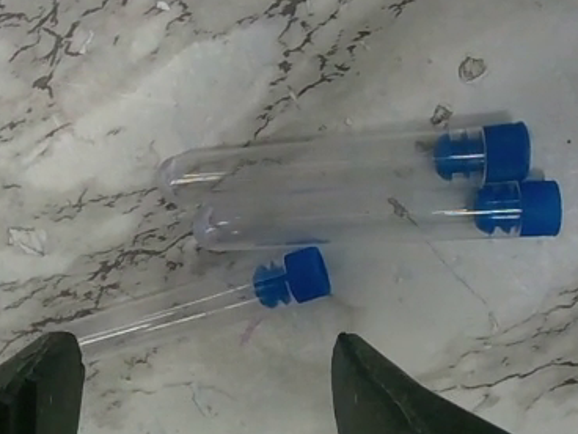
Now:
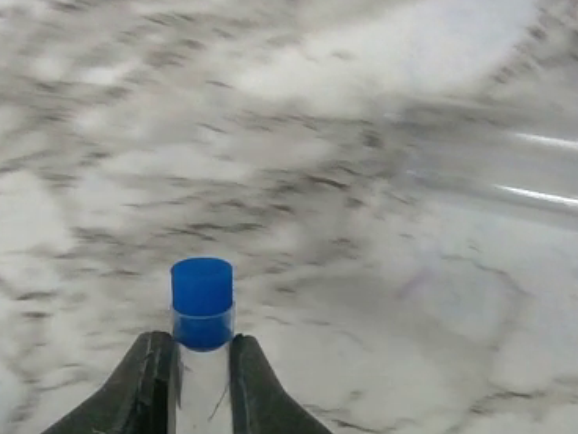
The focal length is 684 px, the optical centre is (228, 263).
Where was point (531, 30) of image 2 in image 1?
[278, 64]
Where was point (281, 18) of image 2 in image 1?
[48, 110]
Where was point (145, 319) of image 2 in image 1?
hidden
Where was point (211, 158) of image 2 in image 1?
[29, 256]
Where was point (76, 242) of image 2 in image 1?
out of view
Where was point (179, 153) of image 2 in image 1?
out of view
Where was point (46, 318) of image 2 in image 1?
out of view
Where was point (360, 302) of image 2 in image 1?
[210, 355]
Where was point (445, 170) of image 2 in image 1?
[244, 214]
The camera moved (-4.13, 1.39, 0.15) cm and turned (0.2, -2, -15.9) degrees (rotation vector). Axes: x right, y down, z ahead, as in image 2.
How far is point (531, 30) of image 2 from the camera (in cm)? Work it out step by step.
In image 1: (278, 64)
Lens distortion: small
With the camera's turn undone = (278, 64) rotated by (-0.2, 2, 15.9) degrees = (354, 90)
Shift in x = 354 - 531 = -177 px
Pixels from centre = 354 - 228 = 126 px
Depth = (focal length * move right - pixels from centre * move ahead) / shift = (684 * (-4.13) - 126 * 0.15) / (-177) = (-2824.92 - 18.9) / (-177) = -2843.82 / (-177) = 16.1 cm
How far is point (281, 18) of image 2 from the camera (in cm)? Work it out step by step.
In image 1: (48, 110)
Lens distortion: small
With the camera's turn undone = (48, 110) rotated by (-0.2, 2, 15.9) degrees = (121, 74)
Shift in x = 121 - 281 = -160 px
Pixels from centre = 121 - 228 = -107 px
Depth = (focal length * move right - pixels from centre * move ahead) / shift = (684 * (-4.13) - (-107) * 0.15) / (-160) = (-2824.92 - (-16.05)) / (-160) = -2808.87 / (-160) = 17.6 cm
